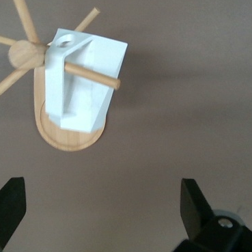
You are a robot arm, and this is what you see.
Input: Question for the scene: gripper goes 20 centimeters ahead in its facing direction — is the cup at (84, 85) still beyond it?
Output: No.
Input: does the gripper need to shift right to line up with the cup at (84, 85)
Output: No.
